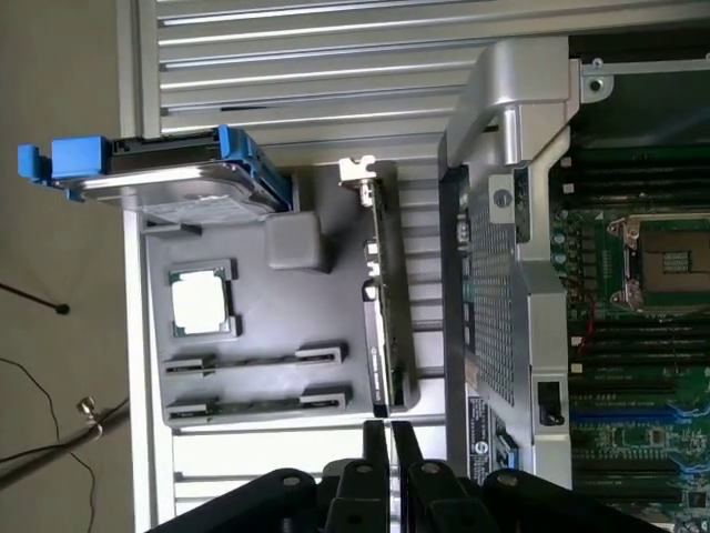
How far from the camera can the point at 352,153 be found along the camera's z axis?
37.7 centimetres

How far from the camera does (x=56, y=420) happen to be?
1268mm

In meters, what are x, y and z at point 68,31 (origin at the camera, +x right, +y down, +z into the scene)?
(-0.882, -0.740, 1.333)

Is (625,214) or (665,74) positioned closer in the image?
(665,74)

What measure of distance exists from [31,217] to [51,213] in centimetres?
6.5

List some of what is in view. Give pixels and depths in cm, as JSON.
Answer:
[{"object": "grey parts tray", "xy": [277, 322], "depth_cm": 36.6}, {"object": "blue caddy", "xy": [168, 184], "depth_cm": 23.6}, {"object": "ram", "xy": [260, 406], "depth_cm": 35.7}, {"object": "expansion card", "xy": [377, 301], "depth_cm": 28.6}, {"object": "bare processor chip", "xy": [203, 303], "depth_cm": 35.7}]

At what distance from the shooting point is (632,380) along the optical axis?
1.107ft

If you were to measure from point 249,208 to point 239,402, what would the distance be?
6.55 inches

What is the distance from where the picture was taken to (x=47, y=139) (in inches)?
51.96

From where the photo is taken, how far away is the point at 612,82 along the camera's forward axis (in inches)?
7.87

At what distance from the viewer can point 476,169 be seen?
1.000ft

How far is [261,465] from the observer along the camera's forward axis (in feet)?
1.222

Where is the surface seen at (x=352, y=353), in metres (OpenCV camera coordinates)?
(-0.002, 0.068, 0.361)

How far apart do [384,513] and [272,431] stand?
31.2 centimetres

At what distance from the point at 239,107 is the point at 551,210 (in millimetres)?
280

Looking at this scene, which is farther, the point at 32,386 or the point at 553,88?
the point at 32,386

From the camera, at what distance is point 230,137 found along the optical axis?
21.3 centimetres

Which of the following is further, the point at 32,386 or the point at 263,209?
the point at 32,386
